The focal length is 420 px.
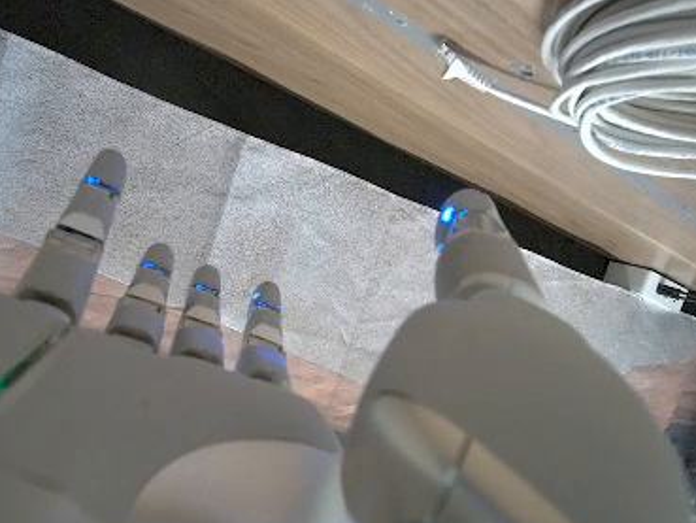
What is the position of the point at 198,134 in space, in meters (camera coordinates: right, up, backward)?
(-0.158, 0.123, -0.418)

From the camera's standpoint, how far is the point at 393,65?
0.341 meters

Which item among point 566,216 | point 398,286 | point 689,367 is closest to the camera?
point 398,286

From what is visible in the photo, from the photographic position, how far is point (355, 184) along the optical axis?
529 mm

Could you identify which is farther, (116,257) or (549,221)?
(549,221)

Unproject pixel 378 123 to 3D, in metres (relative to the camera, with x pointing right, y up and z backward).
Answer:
(0.032, 0.152, -0.508)

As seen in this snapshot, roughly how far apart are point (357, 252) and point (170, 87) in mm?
287

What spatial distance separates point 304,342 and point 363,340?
0.293 feet

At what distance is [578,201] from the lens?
1.827ft

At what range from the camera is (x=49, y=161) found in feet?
1.167

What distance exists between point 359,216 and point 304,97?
0.151m

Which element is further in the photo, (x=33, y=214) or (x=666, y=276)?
(x=666, y=276)

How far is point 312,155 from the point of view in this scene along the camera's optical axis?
0.503m

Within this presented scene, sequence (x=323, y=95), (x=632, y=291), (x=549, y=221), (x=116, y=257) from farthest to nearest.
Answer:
(x=632, y=291) > (x=549, y=221) > (x=323, y=95) > (x=116, y=257)

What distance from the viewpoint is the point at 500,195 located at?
2.173 feet

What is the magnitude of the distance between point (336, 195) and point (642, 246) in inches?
18.71

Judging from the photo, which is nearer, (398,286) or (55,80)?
(55,80)

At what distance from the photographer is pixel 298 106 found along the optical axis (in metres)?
0.493

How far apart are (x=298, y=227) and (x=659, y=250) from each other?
1.742ft

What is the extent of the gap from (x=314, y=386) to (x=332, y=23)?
0.409 m

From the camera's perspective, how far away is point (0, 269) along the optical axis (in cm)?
35.3

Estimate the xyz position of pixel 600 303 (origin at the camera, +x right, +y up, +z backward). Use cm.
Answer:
(42.7, -6.6, -81.3)

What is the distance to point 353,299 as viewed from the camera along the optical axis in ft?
1.855
